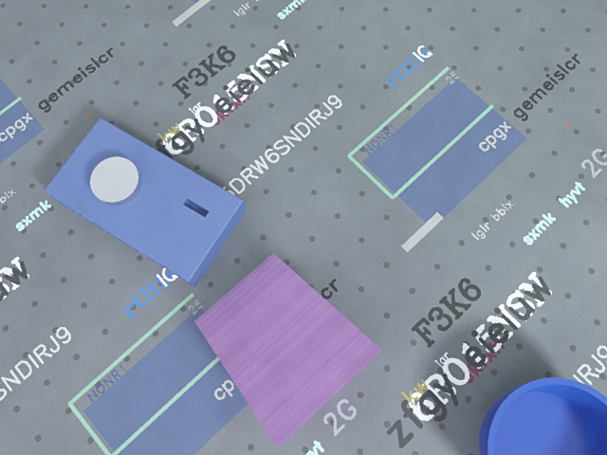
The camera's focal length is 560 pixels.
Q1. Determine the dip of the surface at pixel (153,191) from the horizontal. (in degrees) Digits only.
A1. 0

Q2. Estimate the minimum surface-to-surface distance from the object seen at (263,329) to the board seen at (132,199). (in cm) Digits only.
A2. 1.4

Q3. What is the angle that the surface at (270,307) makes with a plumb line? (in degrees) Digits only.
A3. 49

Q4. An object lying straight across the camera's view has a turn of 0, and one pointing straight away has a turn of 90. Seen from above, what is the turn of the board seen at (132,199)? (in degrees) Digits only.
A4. 31

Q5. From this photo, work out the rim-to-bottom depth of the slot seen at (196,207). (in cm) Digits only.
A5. 0.7

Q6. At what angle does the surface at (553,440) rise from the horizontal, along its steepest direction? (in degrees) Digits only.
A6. 0

